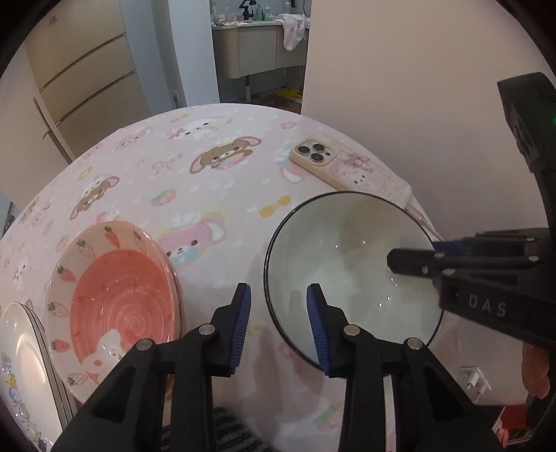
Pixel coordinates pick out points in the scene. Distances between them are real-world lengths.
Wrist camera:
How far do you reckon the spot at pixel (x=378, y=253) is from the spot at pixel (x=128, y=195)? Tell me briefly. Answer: Looks like 27.6 centimetres.
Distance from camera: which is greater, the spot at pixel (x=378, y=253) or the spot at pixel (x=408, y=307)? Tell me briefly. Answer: Looks like the spot at pixel (x=378, y=253).
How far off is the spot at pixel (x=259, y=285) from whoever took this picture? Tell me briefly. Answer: Depth: 16.6 centimetres.
